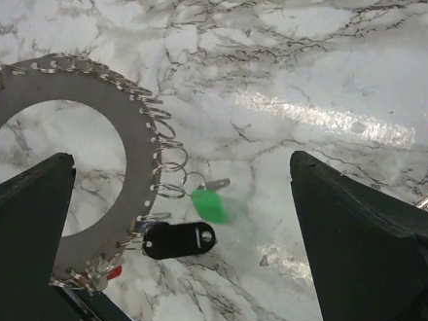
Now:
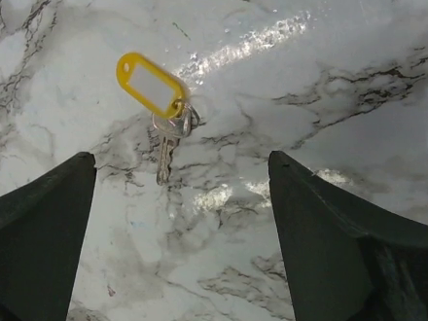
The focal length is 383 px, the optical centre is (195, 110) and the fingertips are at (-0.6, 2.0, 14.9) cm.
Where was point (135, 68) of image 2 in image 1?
out of view
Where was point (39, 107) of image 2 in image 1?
[316, 78]
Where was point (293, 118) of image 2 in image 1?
out of view
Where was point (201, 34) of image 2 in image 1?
out of view
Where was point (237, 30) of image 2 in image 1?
out of view
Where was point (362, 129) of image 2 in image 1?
out of view
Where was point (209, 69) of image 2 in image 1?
out of view
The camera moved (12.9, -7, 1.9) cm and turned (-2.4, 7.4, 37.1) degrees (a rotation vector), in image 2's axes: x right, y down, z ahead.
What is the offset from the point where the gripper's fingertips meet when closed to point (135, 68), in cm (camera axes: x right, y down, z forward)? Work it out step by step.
Same point in image 1: out of view, so can't triangulate
Depth by eye ≈ 21.4 cm
Right of the camera = (x - centre x) * depth / focal length = (135 - 195) * 21.4 / 383 = -3.4 cm
Down from the camera = (y - centre y) * depth / focal length = (68 - 110) * 21.4 / 383 = -2.3 cm
Offset = (right, down, depth) - fingertips = (-3.4, -2.3, 21.4) - (-0.6, 2.0, 14.9) = (-2.8, -4.3, 6.5) cm
Between the fingers? no
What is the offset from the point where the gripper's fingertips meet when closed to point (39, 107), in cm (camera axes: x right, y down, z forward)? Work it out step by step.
Same point in image 1: (316, 78)
Lens distortion: small
Corrected for the turn = (316, 78) rotated by (2.4, -7.4, -37.1) degrees = (220, 14)
Disparity in x = 220 - 39 = 181 px
Pixels from centre = 220 - 195 = 25 px
Depth = (focal length * move right - pixels from centre * move ahead) / disparity = (383 * 12.9 - 25 * 1.9) / 181 = (4940.7 - 47.5) / 181 = 4893.2 / 181 = 27.0 cm
Right of the camera = (x - centre x) * depth / focal length = (39 - 195) * 27.0 / 383 = -11.0 cm
Down from the camera = (y - centre y) * depth / focal length = (107 - 110) * 27.0 / 383 = -0.2 cm
Offset = (right, down, depth) - fingertips = (-11.0, -0.2, 27.0) - (-0.6, 2.0, 14.9) = (-10.4, -2.2, 12.1) cm
Between the fingers? no
